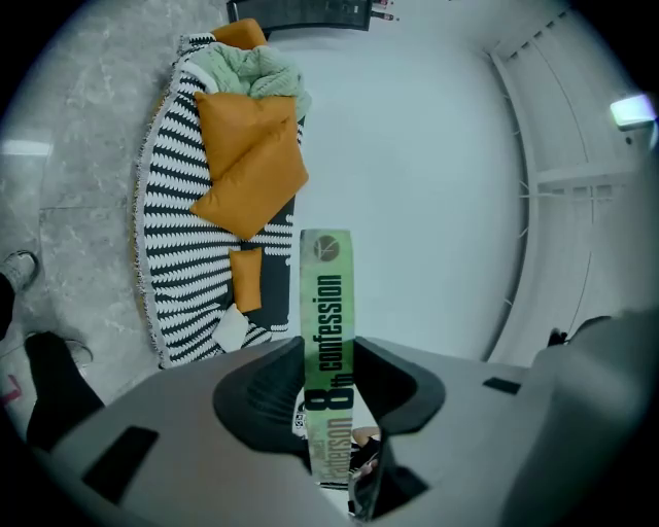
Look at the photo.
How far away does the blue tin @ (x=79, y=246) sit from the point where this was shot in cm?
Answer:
Can't see any blue tin.
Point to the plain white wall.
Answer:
(x=434, y=205)
